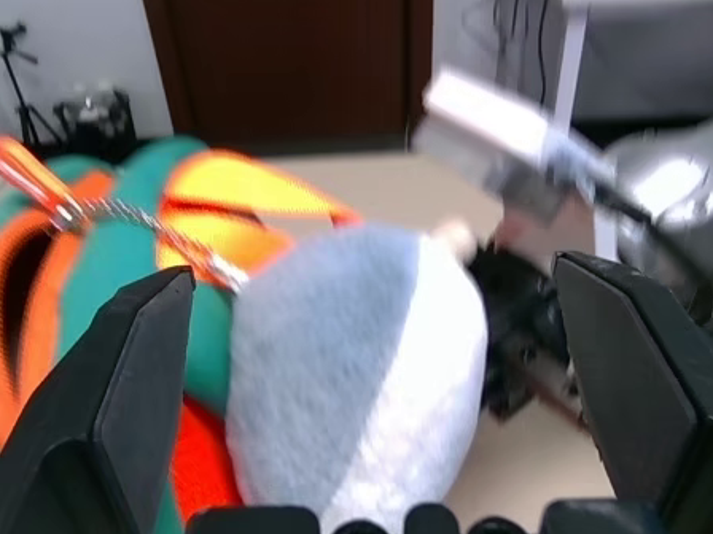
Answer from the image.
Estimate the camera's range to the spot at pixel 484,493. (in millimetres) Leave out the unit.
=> 390
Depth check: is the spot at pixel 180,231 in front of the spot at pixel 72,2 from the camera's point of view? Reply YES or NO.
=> YES.
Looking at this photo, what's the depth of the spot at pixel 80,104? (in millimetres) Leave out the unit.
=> 2257
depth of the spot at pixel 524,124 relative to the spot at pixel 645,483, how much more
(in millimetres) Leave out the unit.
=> 101
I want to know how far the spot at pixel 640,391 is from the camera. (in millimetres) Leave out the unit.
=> 90
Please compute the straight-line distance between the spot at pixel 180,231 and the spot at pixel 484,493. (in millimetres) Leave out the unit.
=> 291
